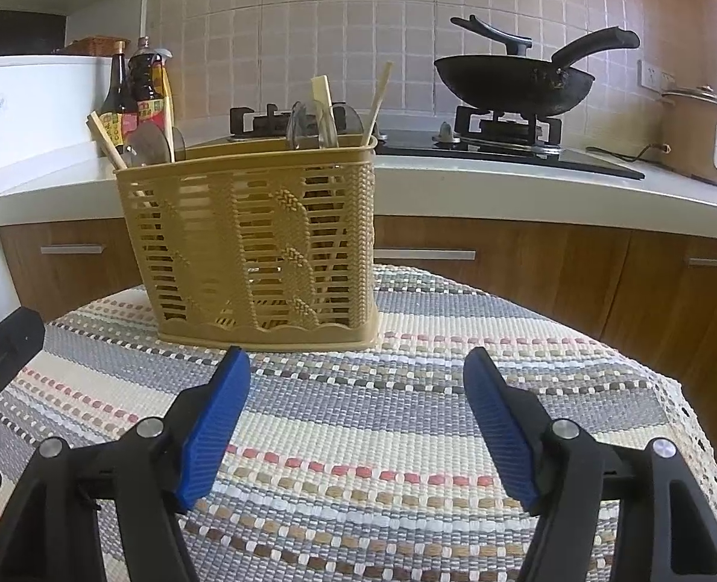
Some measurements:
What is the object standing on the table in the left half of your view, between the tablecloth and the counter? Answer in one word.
Basket
So how far away from us is pixel [293, 492] in this picture? [cm]
17.4 centimeters.
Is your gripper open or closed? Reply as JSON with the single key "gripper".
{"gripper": "open"}
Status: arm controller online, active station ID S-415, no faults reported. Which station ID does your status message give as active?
The active station ID is S-415.
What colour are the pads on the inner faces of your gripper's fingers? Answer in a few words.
Blue
